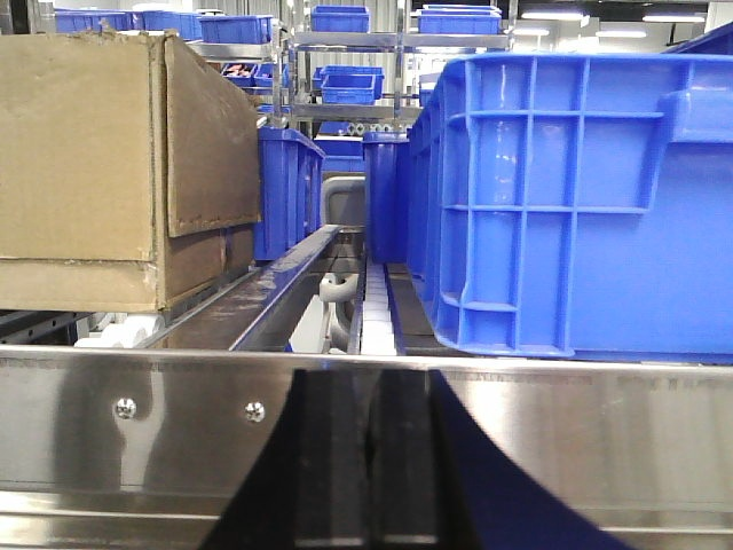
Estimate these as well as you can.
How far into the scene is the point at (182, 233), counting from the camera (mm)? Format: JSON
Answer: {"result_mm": 425}
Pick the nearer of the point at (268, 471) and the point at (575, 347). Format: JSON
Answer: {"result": "point at (268, 471)"}
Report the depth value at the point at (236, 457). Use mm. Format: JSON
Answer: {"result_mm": 255}
